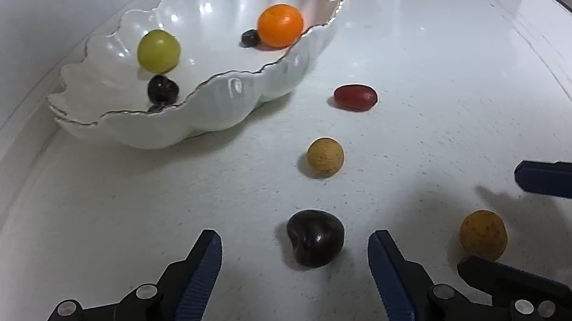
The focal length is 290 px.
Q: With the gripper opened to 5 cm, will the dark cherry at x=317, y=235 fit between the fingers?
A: yes
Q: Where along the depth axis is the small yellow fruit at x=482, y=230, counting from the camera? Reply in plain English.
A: Close to 11.6 cm.
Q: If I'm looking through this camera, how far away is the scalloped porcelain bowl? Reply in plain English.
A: 13.9 cm or so.
